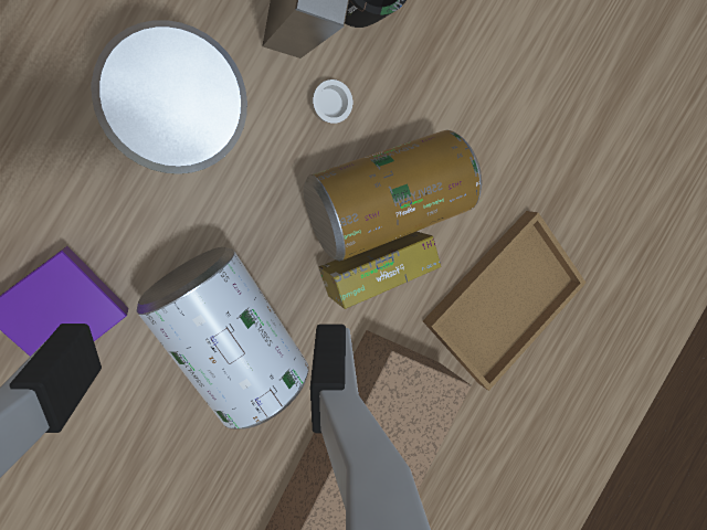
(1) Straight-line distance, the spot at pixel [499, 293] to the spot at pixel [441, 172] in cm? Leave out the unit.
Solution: 16.3
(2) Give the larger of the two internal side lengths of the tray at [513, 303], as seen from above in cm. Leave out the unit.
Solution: 13.3
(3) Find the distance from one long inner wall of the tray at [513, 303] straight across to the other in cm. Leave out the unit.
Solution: 8.5
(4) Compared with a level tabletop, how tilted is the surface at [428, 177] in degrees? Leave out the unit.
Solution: 16
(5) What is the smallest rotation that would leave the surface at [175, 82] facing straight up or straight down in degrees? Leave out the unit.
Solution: 0
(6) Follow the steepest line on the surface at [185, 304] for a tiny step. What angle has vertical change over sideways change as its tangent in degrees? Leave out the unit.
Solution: 9
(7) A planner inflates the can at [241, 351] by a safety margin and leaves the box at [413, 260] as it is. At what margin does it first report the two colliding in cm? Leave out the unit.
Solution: 4.4
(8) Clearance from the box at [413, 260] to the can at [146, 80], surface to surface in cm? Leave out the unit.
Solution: 11.8
